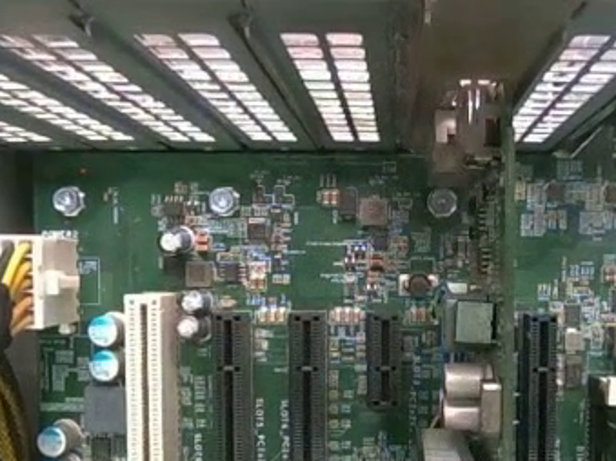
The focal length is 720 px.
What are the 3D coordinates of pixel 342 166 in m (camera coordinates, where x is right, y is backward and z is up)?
(0.010, -0.196, 0.017)

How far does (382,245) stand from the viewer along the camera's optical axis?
193mm

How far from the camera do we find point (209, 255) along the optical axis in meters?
0.199

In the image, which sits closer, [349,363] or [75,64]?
[75,64]

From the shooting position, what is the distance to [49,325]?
0.609ft

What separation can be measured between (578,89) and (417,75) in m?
0.031

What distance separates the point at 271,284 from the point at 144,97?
0.225ft

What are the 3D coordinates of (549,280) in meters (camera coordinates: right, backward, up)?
(0.065, -0.186, -0.013)

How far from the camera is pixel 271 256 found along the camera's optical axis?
0.646 ft

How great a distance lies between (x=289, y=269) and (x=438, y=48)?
100mm

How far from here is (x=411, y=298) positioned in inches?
7.52

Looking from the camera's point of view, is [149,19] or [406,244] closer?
[149,19]

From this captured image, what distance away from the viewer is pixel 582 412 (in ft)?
0.598

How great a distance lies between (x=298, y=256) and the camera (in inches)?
7.71

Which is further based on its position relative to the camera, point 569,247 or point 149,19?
point 569,247

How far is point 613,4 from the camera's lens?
0.285ft

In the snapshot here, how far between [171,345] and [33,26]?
10.6 centimetres
